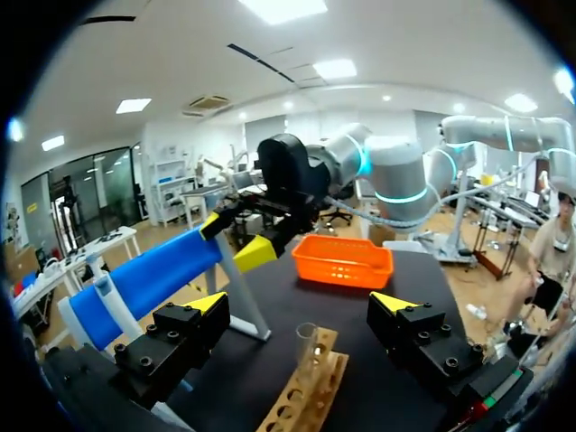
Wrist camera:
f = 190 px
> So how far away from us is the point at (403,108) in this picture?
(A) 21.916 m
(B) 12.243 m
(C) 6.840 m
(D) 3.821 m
D
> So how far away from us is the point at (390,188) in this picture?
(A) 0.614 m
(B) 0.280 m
B
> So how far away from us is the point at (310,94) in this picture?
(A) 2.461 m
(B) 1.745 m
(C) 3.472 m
C
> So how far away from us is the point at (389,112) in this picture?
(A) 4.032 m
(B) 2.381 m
A
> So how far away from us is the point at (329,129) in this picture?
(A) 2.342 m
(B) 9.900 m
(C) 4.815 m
C
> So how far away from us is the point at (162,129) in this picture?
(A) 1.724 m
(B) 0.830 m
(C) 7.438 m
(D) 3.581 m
D
